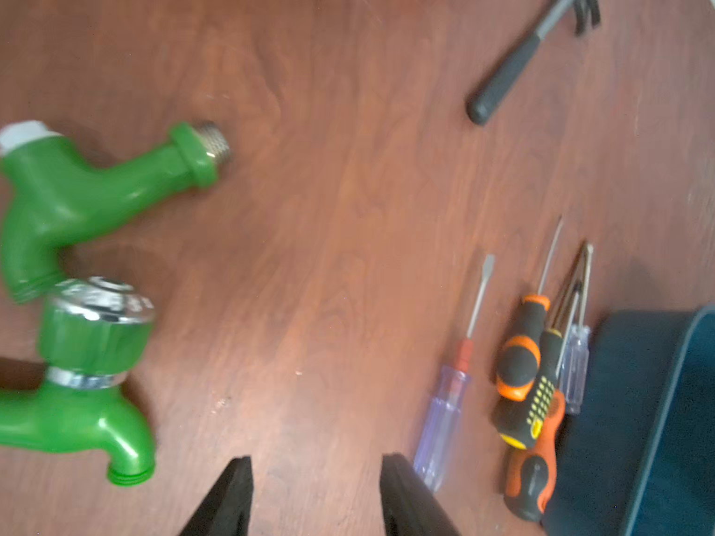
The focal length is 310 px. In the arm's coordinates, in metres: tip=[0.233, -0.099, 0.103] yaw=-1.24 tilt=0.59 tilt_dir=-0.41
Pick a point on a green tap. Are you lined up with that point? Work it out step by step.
Green tap: pixel (79, 414)
Going straight down, the gripper lands at: (254, 368)
Gap right in the picture ≈ -0.078 m
Gap up in the picture ≈ -0.002 m
Picture right, in the arm's axes = (cos(yaw), sin(yaw)) = (cos(-1.24), sin(-1.24)) = (0.325, -0.946)
Picture up, in the arm's axes = (-sin(yaw), cos(yaw)) = (0.946, 0.325)
Move = gap right × picture right + gap up × picture up = -0.078 × (0.325, -0.946) + (-0.002) × (0.946, 0.325) = (-0.027, 0.073) m
New position = tip + move = (0.233, -0.099) + (-0.027, 0.073) = (0.206, -0.026) m
Length of the move = √((-0.027)² + 0.073²) = 0.078 m
Lined up (within 0.02 m)? 0.078 ≥ 0.02, so no
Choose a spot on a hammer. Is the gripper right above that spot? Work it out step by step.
Hammer: pixel (486, 100)
Going straight down, the gripper lands at: (254, 368)
Gap right in the picture ≈ 0.166 m
Gap up in the picture ≈ 0.167 m
Picture right, in the arm's axes = (cos(yaw), sin(yaw)) = (cos(-1.24), sin(-1.24)) = (0.325, -0.946)
Picture up, in the arm's axes = (-sin(yaw), cos(yaw)) = (0.946, 0.325)
Move = gap right × picture right + gap up × picture up = 0.166 × (0.325, -0.946) + 0.167 × (0.946, 0.325) = (0.212, -0.103) m
New position = tip + move = (0.233, -0.099) + (0.212, -0.103) = (0.445, -0.202) m
Length of the move = √(0.212² + (-0.103)²) = 0.236 m
Lined up (within 0.02 m)? 0.236 ≥ 0.02, so no
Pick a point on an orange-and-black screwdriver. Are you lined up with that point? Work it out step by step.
Orange-and-black screwdriver: pixel (529, 467)
Going straight down, the gripper lands at: (254, 368)
Gap right in the picture ≈ 0.222 m
Gap up in the picture ≈ -0.102 m
Picture right, in the arm's axes = (cos(yaw), sin(yaw)) = (cos(-1.24), sin(-1.24)) = (0.325, -0.946)
Picture up, in the arm's axes = (-sin(yaw), cos(yaw)) = (0.946, 0.325)
Move = gap right × picture right + gap up × picture up = 0.222 × (0.325, -0.946) + (-0.102) × (0.946, 0.325) = (-0.024, -0.243) m
New position = tip + move = (0.233, -0.099) + (-0.024, -0.243) = (0.209, -0.342) m
Length of the move = √((-0.024)² + (-0.243)²) = 0.244 m
Lined up (within 0.02 m)? 0.244 ≥ 0.02, so no
